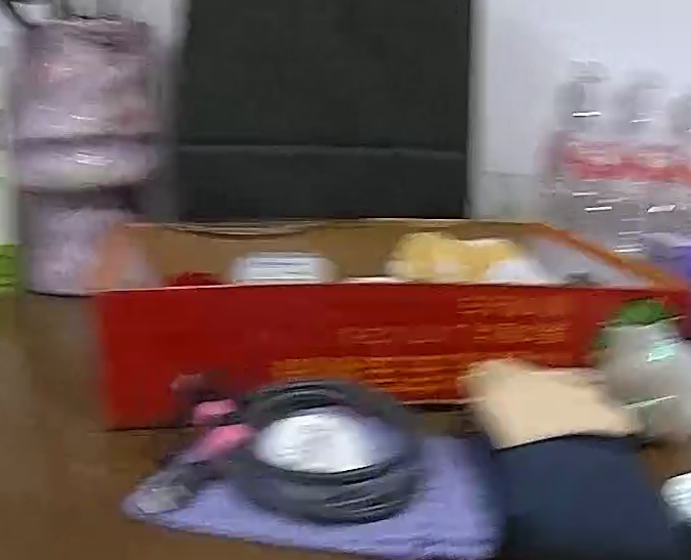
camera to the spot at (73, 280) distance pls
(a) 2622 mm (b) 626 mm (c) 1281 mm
b
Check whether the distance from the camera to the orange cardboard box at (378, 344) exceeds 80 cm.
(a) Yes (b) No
b
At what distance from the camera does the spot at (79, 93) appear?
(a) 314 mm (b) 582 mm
b
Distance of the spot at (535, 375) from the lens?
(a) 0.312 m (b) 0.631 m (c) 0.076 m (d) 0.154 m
a
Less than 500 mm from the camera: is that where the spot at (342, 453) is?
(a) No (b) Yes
b
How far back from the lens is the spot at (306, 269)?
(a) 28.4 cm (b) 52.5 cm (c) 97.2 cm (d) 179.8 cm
b
